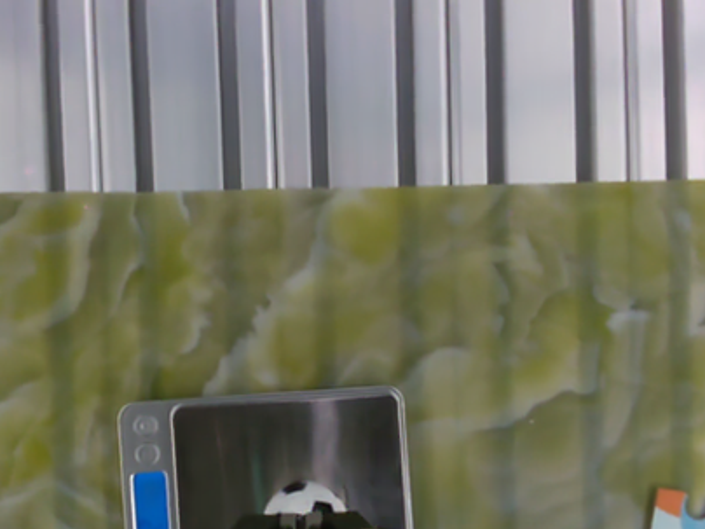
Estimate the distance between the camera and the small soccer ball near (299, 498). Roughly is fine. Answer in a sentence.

The distance between the camera and the small soccer ball near (299, 498) comes out to 322 mm.

